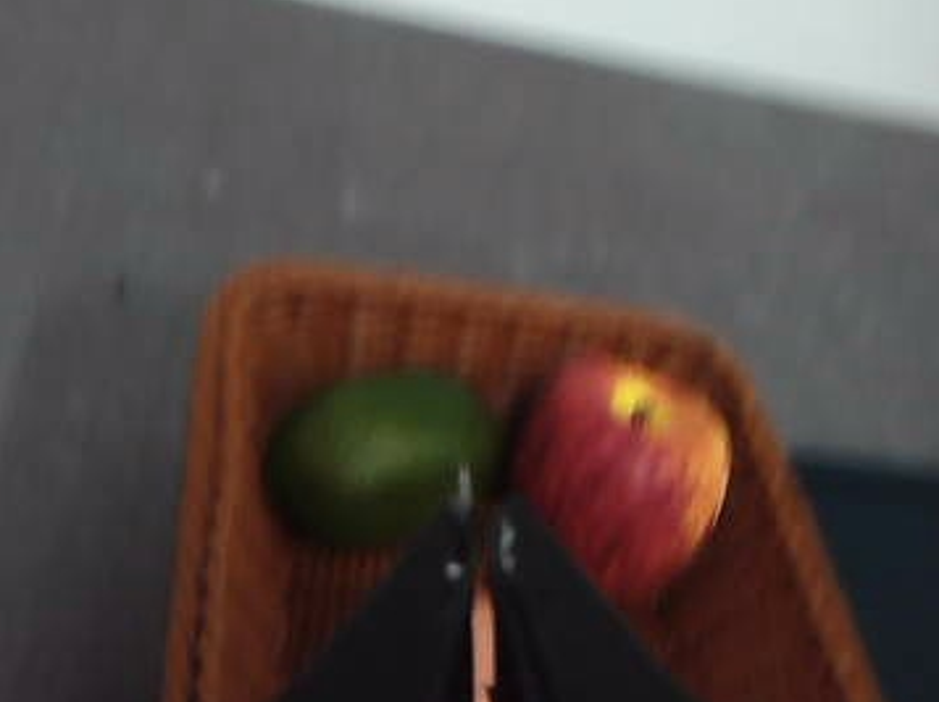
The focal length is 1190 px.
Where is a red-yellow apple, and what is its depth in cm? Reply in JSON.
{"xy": [622, 464], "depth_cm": 36.7}
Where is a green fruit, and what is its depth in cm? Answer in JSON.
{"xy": [369, 456], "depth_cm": 36.4}
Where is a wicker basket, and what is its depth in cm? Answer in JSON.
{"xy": [756, 632], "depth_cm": 37.6}
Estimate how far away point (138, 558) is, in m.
0.39
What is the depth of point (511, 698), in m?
0.10
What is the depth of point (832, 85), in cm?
79.2
